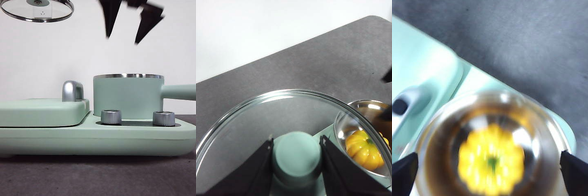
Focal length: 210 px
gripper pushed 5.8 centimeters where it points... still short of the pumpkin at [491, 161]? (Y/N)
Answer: Y.
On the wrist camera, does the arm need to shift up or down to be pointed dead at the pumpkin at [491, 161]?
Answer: Down.
